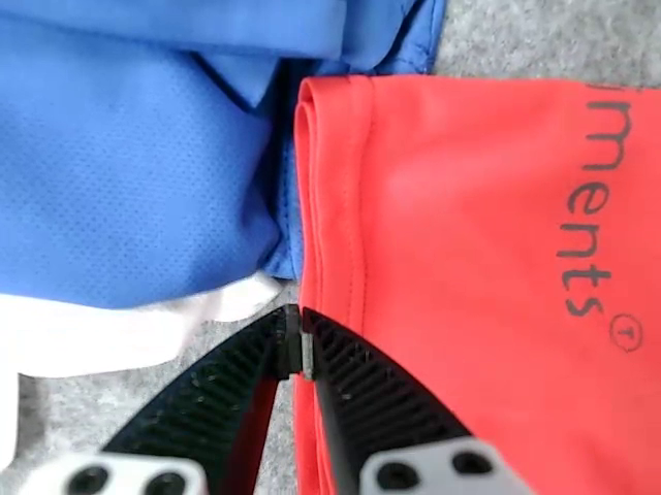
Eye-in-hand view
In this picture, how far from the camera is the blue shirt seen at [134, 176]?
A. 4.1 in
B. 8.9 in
A.

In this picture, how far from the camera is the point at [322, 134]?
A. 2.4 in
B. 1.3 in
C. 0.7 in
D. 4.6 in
D.

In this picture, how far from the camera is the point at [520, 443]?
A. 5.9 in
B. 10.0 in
A.

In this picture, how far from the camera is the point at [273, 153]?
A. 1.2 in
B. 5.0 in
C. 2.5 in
B.

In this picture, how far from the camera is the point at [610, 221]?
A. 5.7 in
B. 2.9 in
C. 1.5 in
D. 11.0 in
A.

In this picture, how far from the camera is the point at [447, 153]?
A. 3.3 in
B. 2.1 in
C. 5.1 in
C.

